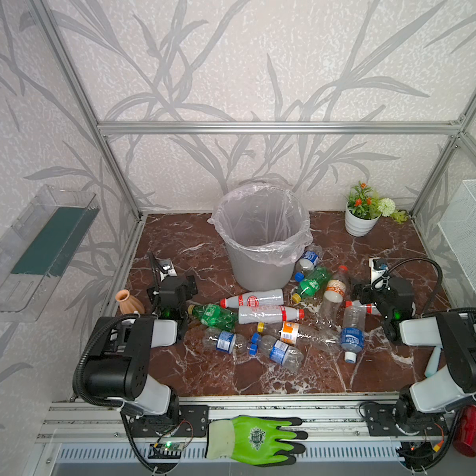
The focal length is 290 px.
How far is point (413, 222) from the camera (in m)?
1.246
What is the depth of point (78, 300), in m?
0.897
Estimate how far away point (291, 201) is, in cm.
90.1
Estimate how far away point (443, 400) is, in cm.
56.1
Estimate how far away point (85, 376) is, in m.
0.446
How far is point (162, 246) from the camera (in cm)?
112.6
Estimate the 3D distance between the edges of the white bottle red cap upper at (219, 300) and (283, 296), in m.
0.206
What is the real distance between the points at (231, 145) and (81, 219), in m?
0.542
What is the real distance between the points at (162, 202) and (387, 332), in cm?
97.3
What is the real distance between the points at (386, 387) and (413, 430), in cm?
13.0
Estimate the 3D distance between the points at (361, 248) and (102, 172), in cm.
98.6
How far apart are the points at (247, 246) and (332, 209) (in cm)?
62.1
